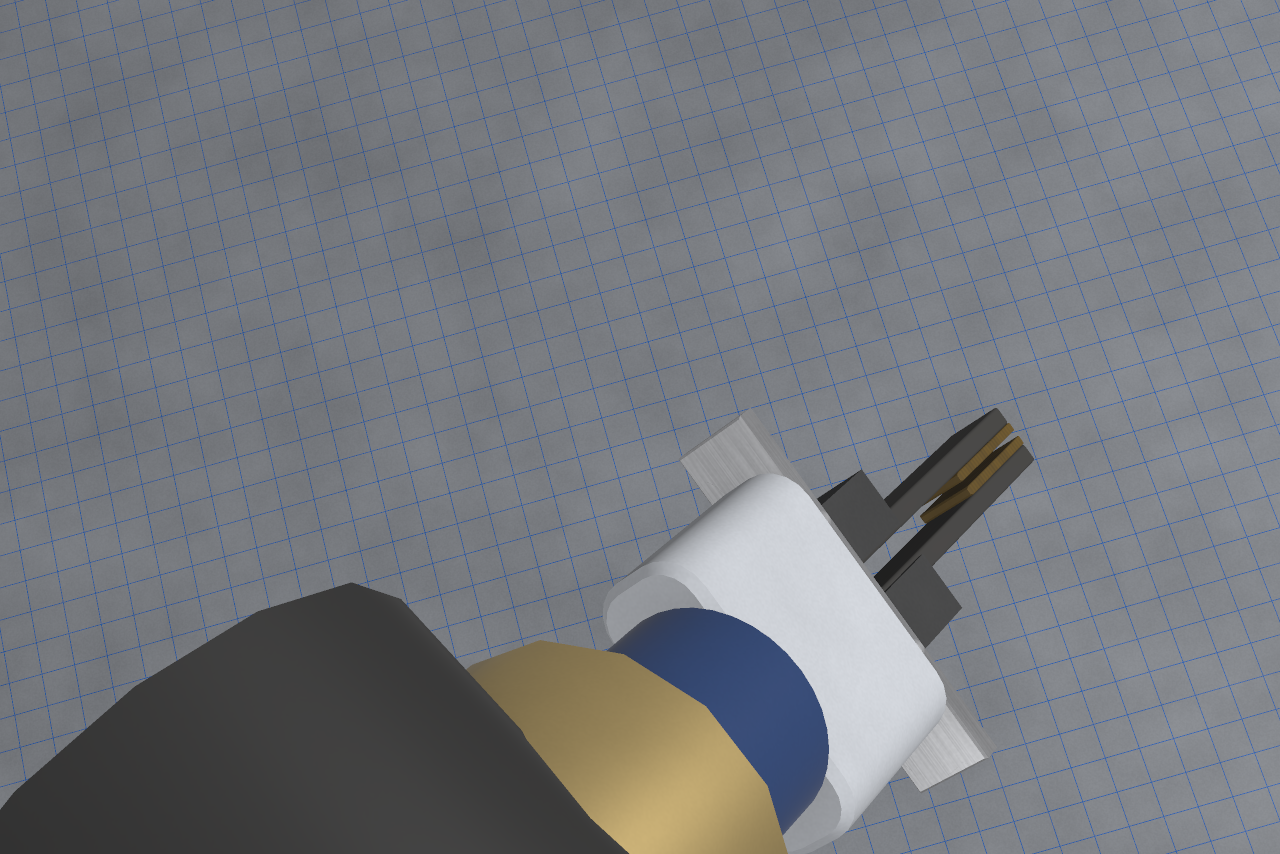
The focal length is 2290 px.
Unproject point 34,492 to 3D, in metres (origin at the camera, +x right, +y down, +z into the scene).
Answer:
(-0.259, 0.028, 0.980)

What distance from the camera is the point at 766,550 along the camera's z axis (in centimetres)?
46.6

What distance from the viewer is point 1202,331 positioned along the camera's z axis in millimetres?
960

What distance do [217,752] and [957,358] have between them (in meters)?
0.669

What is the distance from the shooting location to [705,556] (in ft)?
1.489

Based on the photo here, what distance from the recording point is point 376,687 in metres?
0.347

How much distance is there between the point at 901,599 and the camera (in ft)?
1.634

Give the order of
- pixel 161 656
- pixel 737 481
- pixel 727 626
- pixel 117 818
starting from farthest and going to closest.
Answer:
1. pixel 161 656
2. pixel 737 481
3. pixel 727 626
4. pixel 117 818

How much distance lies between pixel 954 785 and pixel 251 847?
612 mm

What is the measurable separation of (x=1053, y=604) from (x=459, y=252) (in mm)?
298

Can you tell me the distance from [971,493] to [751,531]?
3.68 inches

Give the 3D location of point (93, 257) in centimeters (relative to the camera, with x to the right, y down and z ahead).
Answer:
(-24.3, -7.5, 101.7)

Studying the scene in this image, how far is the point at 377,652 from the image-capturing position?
354 millimetres

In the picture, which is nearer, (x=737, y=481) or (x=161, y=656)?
(x=737, y=481)

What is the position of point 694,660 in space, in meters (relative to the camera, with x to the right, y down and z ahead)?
(0.010, 0.043, 0.425)

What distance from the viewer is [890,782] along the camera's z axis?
905 mm

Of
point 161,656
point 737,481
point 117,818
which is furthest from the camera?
point 161,656

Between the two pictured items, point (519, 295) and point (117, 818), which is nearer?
point (117, 818)

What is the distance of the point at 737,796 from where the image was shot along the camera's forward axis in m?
0.387

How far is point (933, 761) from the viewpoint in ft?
1.629

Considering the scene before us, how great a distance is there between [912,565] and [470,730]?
17.9cm
